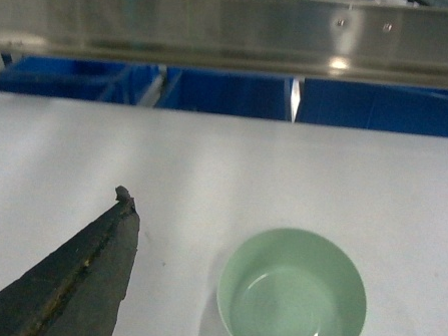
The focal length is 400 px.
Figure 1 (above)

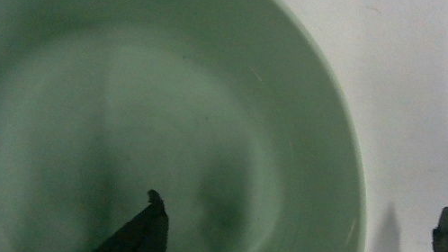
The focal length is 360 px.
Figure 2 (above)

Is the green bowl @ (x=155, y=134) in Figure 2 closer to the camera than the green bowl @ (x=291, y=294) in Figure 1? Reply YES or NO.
YES
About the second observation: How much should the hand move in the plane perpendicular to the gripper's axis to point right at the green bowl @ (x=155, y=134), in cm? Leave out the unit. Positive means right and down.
-4.6, -1.3
